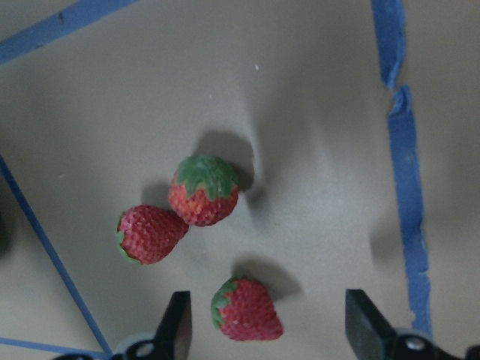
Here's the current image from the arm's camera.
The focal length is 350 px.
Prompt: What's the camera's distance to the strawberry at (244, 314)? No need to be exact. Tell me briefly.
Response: Roughly 180mm from the viewpoint.

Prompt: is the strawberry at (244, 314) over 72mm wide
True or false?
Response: False.

